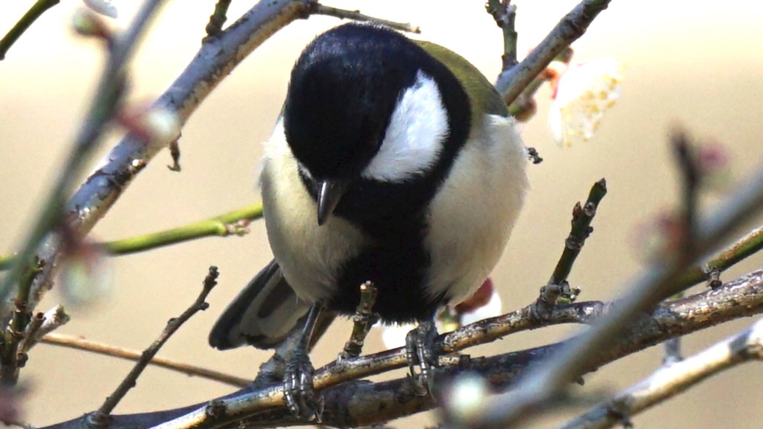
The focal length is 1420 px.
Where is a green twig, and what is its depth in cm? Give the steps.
Pixel: (189, 232)
Edge pixels: (107, 250), (261, 213)
Span in the image = sqrt((261 - 107)**2 + (250 - 213)**2) = 158 px
Actual span ~ 2.6 cm
Depth = focal length * actual span / span in the image = 1420 * 2.6 / 158 = 23.4 cm
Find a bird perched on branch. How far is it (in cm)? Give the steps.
Pixel: (377, 191)
Edge pixels: (288, 402), (447, 51)
Span in the image = sqrt((447 - 288)**2 + (402 - 51)**2) = 385 px
Actual span ~ 6.7 cm
Depth = focal length * actual span / span in the image = 1420 * 6.7 / 385 = 24.7 cm
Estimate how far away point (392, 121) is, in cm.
23.1
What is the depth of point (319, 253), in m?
0.25
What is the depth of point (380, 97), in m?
0.23
